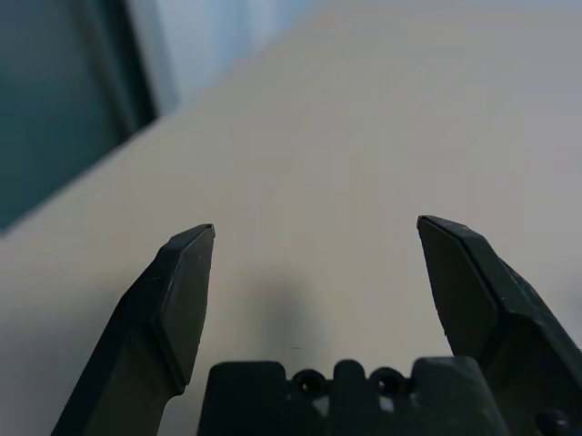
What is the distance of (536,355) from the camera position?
73 mm

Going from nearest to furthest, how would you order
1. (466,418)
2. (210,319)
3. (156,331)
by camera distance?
1. (466,418)
2. (156,331)
3. (210,319)

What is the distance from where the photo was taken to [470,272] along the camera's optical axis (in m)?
0.09

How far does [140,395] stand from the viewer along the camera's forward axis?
0.08 m

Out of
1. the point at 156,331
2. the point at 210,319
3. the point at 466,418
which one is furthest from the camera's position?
the point at 210,319

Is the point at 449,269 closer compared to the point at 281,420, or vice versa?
the point at 281,420

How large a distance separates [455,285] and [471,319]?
0.038ft

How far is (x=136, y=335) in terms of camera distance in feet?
0.25

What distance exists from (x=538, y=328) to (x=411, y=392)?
33 mm

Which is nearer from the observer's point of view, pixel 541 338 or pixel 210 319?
pixel 541 338

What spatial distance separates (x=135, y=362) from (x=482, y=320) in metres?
0.08

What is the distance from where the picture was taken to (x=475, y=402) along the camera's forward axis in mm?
58

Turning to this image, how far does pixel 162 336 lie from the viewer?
3.16 inches

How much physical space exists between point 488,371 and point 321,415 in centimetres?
5.1

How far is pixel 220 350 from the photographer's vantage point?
0.17 meters

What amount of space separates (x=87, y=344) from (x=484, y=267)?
6.50 inches

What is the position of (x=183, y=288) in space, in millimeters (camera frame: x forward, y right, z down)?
(96, -28, 18)

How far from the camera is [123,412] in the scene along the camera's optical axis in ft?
0.23

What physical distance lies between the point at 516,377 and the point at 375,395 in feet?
0.13

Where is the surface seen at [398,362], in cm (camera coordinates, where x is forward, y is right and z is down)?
(16.5, 5.0, 6.6)

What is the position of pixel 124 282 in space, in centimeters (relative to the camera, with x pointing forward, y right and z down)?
(19.4, -8.9, 3.4)

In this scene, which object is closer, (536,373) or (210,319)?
(536,373)

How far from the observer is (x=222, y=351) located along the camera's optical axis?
16.5 cm
